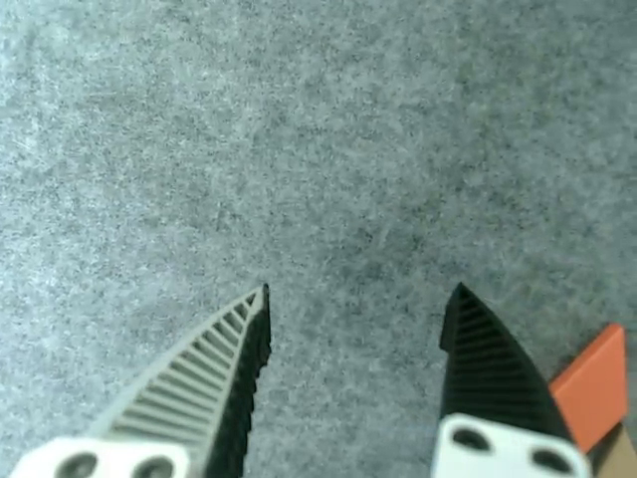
Which sits in front relative to the camera, point <400, 20> or point <181, 396>?

Measured from the camera, the closer of point <400, 20> and point <181, 396> is point <181, 396>.

what is distance of point <193, 274> to the camera
Measure in centimeters. Roughly is fine.

In this image, the depth of point <193, 274> is roughly 18 cm.

Length of the straight line joining point <508, 103> and point <498, 197>? Measure in centimeters. Roughly is fine.

From point <508, 103> to point <498, 197> it is 4 cm.

Give me the range from the camera to point <358, 425>. Measure in centimeters. Roughly is fine.

Point <358, 425> sits 18 cm from the camera.

Camera distance of point <508, 103>? Measure in centimeters. Roughly is fine.

Point <508, 103> lies at roughly 18 cm from the camera.

Point <353, 155> — depth? Measure in centimeters. Roughly is fine.

The camera sees point <353, 155> at a depth of 17 cm.

How far is point <498, 197> from me, looking through this camera? Measure in centimeters. Roughly is fine.

The distance between the lens and point <498, 197> is 18 cm.

Between point <193, 274> and point <353, 155>, what's the distance? Measure in centimeters. Roughly is fine.

As the crow flies, point <193, 274> to point <353, 155> is 8 cm.

